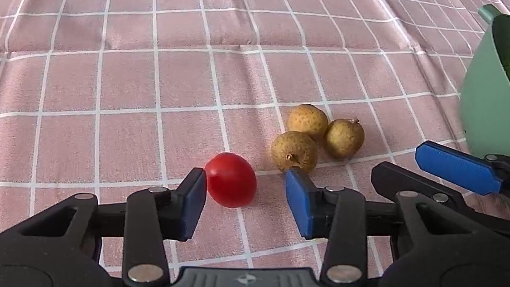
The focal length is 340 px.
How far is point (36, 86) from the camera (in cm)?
19.3
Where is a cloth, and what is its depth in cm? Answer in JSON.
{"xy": [154, 19], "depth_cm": 25.0}
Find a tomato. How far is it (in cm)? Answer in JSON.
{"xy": [232, 185], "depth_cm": 16.8}
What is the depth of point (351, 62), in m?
0.269
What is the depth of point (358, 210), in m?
0.088
